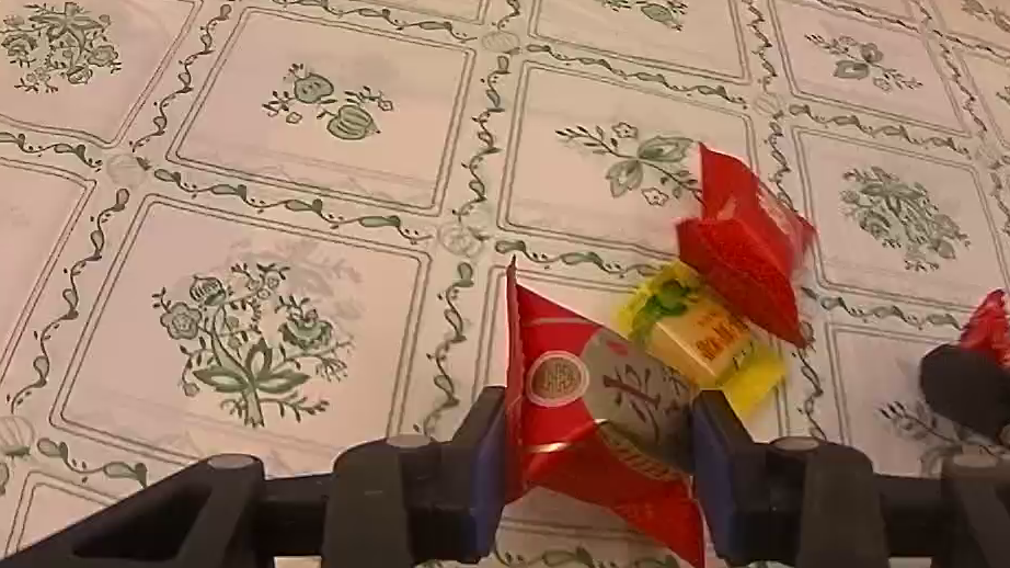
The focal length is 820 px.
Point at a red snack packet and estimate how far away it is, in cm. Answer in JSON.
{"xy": [746, 240], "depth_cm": 21.3}
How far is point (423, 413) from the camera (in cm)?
19.1
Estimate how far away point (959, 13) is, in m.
0.407
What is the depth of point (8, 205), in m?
0.190
